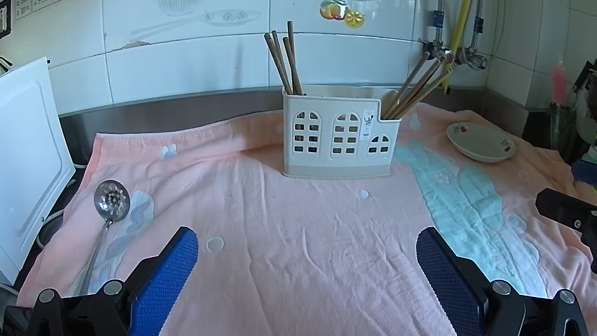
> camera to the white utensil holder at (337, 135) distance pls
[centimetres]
around 42.4 centimetres
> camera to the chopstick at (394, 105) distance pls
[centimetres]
around 43.4 centimetres
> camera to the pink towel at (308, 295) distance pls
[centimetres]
around 26.3 centimetres
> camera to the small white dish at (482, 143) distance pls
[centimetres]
around 58.0 centimetres
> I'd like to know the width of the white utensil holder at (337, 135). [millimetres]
around 186 millimetres
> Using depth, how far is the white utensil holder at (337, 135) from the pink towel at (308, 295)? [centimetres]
around 24.6 centimetres
